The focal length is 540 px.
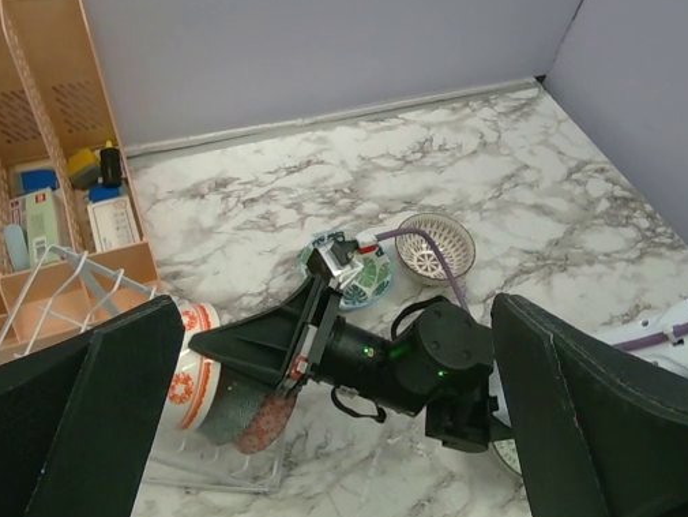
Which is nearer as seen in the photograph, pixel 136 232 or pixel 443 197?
pixel 136 232

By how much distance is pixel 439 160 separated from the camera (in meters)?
0.922

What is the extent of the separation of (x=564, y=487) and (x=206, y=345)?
369mm

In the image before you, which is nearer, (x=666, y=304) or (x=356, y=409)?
(x=356, y=409)

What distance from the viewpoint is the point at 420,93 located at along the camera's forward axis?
1005 millimetres

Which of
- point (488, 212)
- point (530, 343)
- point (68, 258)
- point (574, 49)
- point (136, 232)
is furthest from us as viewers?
point (574, 49)

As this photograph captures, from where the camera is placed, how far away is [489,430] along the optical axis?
1.537 feet

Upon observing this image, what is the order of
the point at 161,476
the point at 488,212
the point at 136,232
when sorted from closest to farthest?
the point at 161,476 → the point at 136,232 → the point at 488,212

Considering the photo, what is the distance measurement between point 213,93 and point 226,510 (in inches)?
23.03

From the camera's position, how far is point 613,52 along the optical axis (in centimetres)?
95.5

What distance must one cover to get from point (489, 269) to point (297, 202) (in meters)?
0.311

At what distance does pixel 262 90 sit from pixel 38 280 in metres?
0.434

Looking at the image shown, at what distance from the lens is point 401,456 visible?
63.2 centimetres

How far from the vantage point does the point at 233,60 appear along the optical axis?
795 millimetres

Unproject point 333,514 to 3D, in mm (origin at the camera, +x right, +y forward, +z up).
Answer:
(-11, 588, -278)

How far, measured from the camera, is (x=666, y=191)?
3.040 ft

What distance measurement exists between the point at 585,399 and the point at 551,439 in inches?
0.83

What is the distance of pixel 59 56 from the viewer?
68.6 centimetres

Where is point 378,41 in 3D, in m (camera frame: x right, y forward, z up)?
(0.057, 0.870, 0.359)

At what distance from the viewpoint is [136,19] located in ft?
2.279

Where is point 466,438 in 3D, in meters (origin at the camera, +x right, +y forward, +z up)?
(0.107, 0.464, -0.156)

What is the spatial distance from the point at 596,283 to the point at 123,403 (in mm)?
821

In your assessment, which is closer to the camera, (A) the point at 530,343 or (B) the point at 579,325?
(A) the point at 530,343
